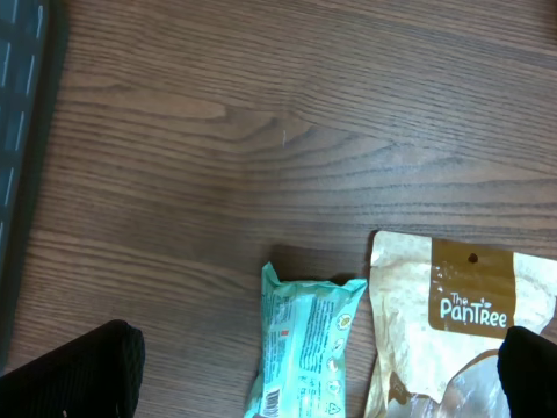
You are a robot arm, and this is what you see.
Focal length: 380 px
<question>If this photo were cropped to just its right half, would most of the PanTree pouch at (454,290) survive the crop?</question>
<answer>yes</answer>
<question>Starting at the green packet at (308,308) in the picture, which direction, right or left, leads horizontally to the PanTree pouch at (454,290)?</question>
<answer>right</answer>
